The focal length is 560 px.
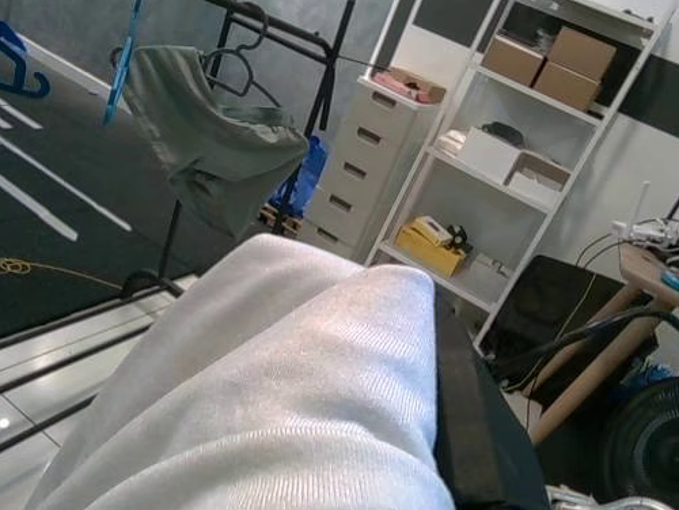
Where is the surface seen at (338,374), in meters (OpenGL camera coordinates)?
(0.000, -0.017, -0.076)

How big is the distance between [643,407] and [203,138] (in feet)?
3.483

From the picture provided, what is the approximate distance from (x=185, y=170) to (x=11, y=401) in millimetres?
565

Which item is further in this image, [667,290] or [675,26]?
[675,26]

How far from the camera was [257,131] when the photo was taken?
101.8 cm

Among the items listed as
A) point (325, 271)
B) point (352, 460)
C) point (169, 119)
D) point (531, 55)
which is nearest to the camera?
point (352, 460)

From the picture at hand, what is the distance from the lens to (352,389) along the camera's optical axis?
7.5cm

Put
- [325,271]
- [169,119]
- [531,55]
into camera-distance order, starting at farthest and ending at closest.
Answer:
[531,55] → [169,119] → [325,271]

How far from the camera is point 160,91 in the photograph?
3.259 feet

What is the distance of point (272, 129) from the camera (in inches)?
41.23

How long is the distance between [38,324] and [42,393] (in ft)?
0.667

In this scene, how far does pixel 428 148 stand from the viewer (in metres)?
1.961

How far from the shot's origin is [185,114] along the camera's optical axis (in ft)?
3.299

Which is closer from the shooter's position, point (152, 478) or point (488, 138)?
point (152, 478)

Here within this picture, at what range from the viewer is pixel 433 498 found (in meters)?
0.081

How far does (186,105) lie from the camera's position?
99.6cm

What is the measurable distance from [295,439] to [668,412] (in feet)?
4.276

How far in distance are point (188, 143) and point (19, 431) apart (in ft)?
2.038

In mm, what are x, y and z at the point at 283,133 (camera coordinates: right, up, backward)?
(-108, 232, -1045)

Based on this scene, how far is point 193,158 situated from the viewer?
3.321 feet

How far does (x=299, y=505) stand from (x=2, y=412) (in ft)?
3.934

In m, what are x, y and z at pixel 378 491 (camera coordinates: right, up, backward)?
(0.005, -0.031, -0.071)

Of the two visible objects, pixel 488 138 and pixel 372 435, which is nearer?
pixel 372 435
